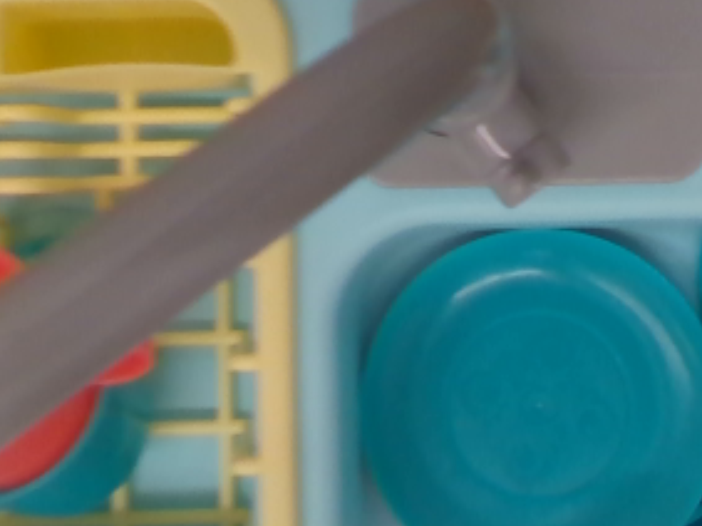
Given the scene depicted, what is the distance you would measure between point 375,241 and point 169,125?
0.072m

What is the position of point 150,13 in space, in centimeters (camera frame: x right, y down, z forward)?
(-5.0, -6.2, 37.2)

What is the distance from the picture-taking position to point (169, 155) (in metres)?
0.399

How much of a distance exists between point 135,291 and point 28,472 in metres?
0.187

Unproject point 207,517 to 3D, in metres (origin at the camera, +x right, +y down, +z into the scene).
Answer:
(-0.040, 0.070, 0.425)

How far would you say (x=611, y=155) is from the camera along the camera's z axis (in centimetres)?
34.4

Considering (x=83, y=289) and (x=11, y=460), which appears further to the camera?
(x=11, y=460)

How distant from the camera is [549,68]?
341mm

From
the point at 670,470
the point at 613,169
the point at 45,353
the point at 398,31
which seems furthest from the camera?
the point at 670,470

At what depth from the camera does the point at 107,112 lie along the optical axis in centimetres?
39.8

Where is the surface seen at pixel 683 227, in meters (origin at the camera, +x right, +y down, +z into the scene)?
(0.090, -0.010, 0.410)

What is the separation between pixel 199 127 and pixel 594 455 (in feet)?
0.459

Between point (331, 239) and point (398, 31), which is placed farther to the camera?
point (331, 239)

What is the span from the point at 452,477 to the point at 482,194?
9.5 cm

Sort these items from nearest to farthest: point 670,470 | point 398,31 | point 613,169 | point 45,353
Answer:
point 45,353 < point 398,31 < point 613,169 < point 670,470

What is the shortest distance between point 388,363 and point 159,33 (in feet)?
0.355

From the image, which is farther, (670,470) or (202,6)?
(670,470)

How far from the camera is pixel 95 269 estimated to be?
18.7cm

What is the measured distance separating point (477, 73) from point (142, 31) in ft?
0.556

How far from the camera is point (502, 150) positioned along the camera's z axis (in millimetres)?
311

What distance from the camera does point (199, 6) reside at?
36.1 centimetres

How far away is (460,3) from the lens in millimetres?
231

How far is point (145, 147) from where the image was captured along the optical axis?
0.398m
